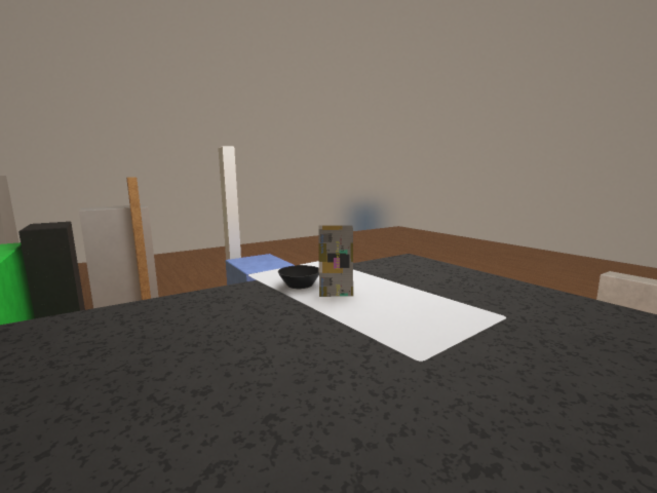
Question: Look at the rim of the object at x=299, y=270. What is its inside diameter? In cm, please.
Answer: 8.9

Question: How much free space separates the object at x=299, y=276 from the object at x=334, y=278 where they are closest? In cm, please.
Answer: 1.5

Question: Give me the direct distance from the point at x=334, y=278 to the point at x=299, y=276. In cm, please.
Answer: 7.3

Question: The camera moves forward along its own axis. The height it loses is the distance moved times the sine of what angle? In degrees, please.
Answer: 12

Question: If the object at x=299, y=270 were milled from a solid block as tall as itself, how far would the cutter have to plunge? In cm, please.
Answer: 3.0

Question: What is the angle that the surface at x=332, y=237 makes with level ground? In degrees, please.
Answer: 77

